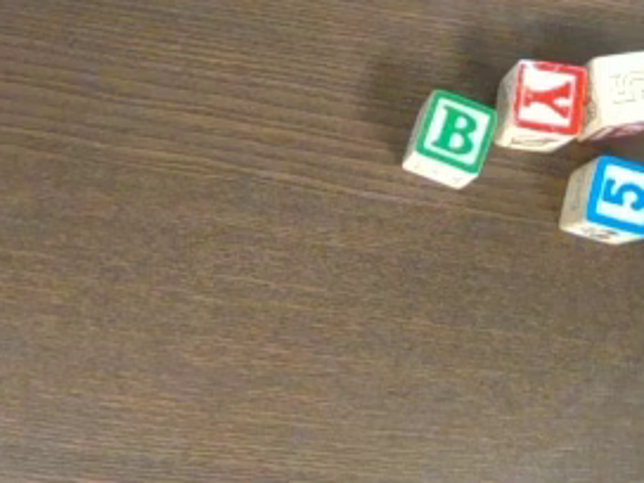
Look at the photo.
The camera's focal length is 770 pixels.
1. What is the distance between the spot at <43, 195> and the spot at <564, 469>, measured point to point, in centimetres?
Around 26.7 centimetres.
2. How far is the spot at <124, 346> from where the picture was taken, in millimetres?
Around 341 millimetres.
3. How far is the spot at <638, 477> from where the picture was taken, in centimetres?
Around 34.7 centimetres.
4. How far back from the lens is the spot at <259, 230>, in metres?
Around 0.351 metres.
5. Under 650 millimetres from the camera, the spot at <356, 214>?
Yes.
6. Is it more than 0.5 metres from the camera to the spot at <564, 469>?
No.
